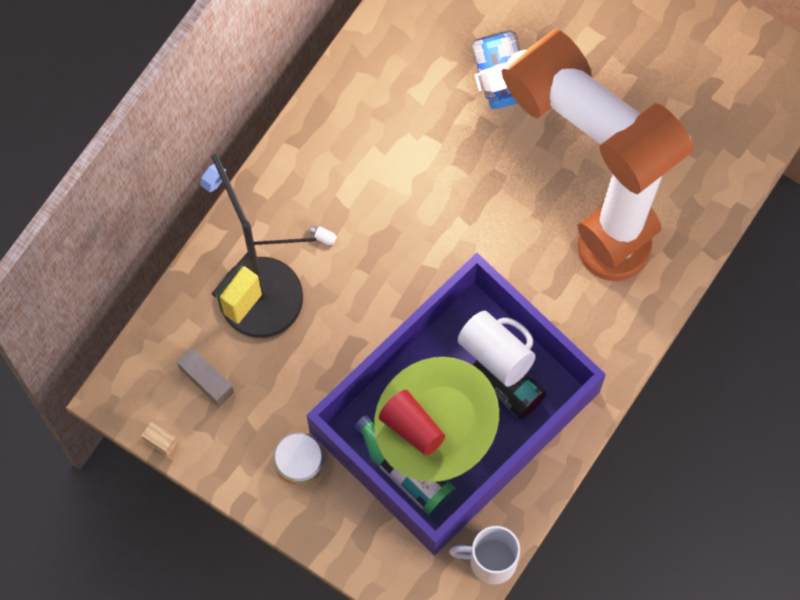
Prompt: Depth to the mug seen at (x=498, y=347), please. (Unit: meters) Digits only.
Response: 3.73

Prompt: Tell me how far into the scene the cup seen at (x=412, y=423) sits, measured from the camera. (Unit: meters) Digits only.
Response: 3.70

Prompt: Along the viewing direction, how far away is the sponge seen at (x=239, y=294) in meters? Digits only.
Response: 3.62

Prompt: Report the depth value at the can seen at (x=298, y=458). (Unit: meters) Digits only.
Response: 3.78

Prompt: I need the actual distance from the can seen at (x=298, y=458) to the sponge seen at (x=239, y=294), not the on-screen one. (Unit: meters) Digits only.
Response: 0.33

